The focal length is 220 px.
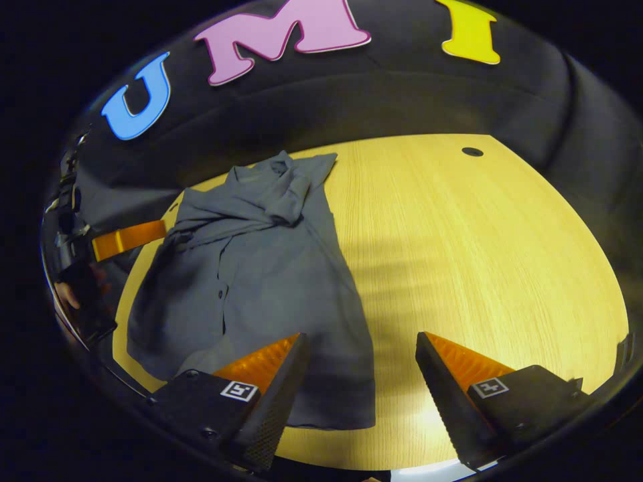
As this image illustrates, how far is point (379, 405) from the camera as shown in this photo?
0.146 metres

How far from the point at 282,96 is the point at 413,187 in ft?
1.279

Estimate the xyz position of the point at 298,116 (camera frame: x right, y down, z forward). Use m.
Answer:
(-0.074, -0.355, 0.458)

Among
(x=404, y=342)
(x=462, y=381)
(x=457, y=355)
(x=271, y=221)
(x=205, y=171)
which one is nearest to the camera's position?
(x=462, y=381)

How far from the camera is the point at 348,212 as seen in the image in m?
0.353

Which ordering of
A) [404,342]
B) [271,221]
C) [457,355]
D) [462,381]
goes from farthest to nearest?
[271,221]
[404,342]
[457,355]
[462,381]

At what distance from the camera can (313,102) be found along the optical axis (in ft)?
1.362

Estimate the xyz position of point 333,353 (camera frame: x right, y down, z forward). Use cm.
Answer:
(0.7, 13.3, 19.4)

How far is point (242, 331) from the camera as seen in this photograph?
24.3cm

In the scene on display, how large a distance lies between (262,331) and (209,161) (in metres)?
0.626

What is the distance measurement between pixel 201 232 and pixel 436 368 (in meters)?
0.492

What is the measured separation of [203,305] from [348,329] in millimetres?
236

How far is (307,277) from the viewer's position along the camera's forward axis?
272 mm

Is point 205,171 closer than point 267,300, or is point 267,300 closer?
point 267,300

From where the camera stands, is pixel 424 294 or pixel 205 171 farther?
pixel 205 171

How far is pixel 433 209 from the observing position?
299 millimetres

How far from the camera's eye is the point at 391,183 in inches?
14.78

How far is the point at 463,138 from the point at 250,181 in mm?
602

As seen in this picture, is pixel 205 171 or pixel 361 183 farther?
pixel 205 171

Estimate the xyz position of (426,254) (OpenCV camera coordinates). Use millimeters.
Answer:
(135, 19, 252)

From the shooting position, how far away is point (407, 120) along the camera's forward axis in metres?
0.444

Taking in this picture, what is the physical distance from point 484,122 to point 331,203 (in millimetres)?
519

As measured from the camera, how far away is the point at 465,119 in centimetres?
39.1
